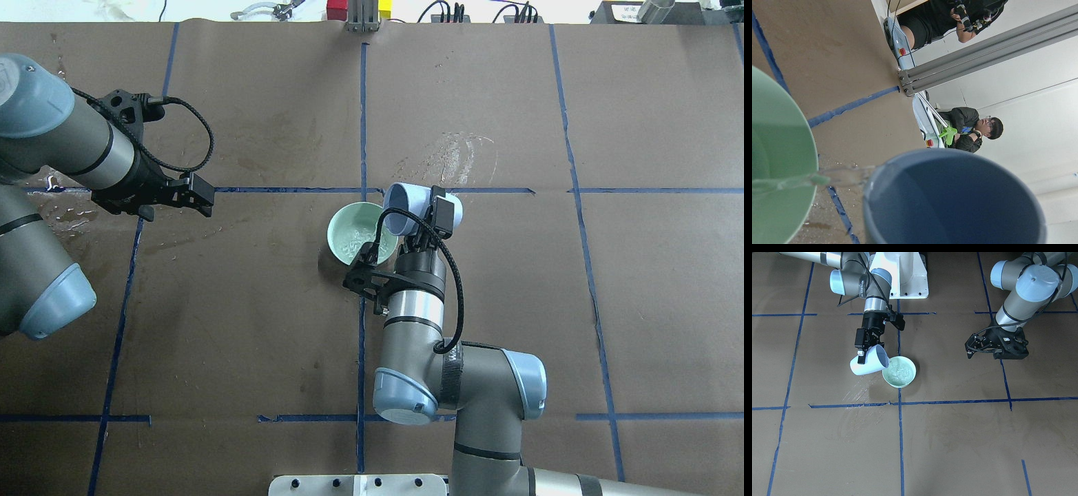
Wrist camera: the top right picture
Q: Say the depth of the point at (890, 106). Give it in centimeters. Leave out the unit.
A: 49.0
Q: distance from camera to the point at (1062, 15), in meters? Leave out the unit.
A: 0.474
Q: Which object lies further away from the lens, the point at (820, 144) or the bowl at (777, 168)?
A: point at (820, 144)
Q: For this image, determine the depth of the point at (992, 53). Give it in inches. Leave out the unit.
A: 20.7
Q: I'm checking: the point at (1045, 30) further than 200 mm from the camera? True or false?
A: True
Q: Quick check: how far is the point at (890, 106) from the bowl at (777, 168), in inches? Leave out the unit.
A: 12.7
